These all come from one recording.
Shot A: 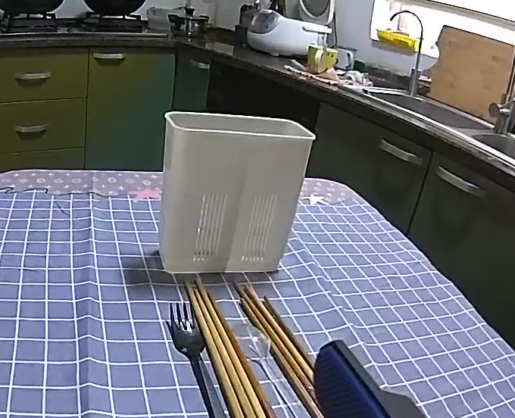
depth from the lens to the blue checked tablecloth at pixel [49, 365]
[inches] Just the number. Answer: 12.9
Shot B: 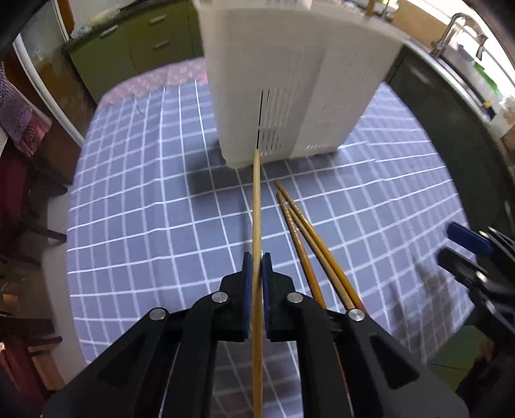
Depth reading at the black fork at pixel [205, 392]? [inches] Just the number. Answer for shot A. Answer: 13.5
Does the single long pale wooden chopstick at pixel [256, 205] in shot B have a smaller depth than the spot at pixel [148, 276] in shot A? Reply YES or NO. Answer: YES
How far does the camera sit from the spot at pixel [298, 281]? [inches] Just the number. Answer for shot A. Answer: 20.4
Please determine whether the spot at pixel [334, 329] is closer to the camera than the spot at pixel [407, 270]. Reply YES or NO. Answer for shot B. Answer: YES
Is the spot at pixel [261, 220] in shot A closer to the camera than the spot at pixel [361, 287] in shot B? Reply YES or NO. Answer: NO
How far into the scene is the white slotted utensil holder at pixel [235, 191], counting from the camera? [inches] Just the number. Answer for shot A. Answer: 18.0
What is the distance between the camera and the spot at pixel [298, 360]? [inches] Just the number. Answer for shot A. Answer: 15.6
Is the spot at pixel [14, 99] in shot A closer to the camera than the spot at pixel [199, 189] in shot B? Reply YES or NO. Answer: NO
